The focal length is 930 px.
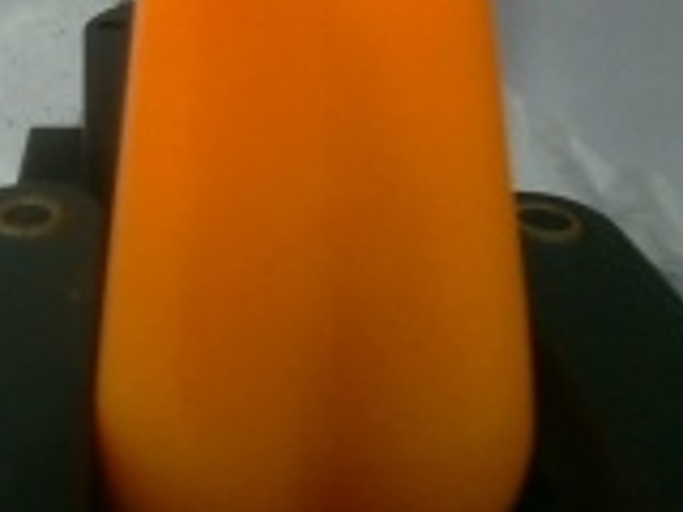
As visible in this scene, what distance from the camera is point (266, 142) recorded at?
0.067 meters

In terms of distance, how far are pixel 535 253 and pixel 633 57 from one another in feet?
0.381

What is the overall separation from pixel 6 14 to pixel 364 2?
0.132m

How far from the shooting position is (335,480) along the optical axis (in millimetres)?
63

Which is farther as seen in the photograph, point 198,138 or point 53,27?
point 53,27

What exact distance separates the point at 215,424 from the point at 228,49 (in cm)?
2.7

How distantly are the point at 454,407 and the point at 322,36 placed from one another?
0.028 metres

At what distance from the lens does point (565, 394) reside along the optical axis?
6.8cm

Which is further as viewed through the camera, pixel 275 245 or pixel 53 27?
pixel 53 27

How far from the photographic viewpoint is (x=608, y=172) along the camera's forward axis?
7.19 inches

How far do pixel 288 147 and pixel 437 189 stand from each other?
0.037 feet

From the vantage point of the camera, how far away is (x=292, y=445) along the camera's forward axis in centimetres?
6.3

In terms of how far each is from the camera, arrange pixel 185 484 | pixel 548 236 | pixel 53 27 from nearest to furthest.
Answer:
pixel 185 484, pixel 548 236, pixel 53 27

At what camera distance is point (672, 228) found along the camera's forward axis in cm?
17.2

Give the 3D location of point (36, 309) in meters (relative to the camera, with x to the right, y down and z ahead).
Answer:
(-0.024, 0.004, 0.070)

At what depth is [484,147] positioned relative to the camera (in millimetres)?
73

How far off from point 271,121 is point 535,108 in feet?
0.412

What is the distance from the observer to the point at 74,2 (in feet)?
0.590

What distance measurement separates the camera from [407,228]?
6.7 centimetres

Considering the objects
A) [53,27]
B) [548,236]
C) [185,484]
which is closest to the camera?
[185,484]

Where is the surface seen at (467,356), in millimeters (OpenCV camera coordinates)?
(8, 7, 66)

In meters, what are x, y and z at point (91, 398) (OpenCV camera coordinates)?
(-0.017, 0.010, 0.063)

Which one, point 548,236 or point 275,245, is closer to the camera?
point 275,245
